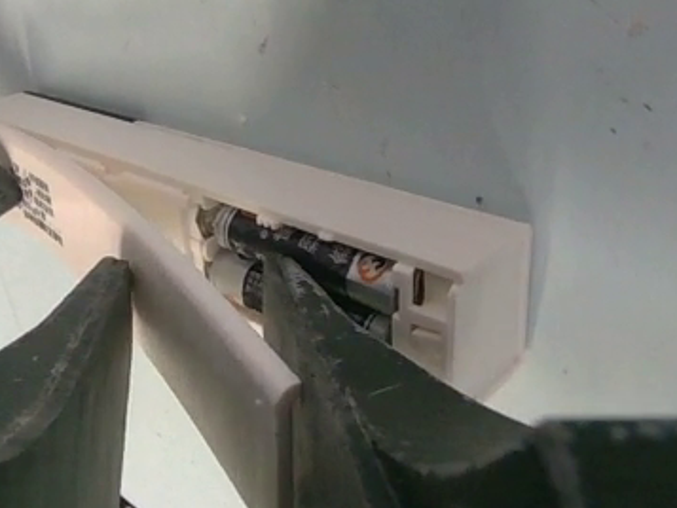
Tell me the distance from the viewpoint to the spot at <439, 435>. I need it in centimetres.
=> 7.4
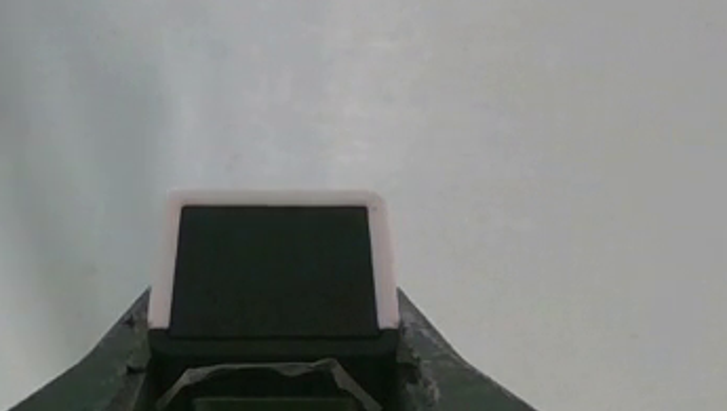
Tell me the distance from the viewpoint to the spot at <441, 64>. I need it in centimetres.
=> 21.0
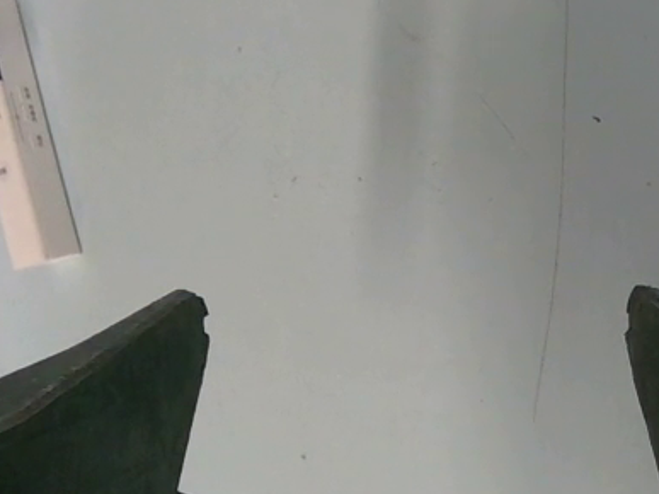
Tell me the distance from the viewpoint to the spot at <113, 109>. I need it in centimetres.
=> 40.0
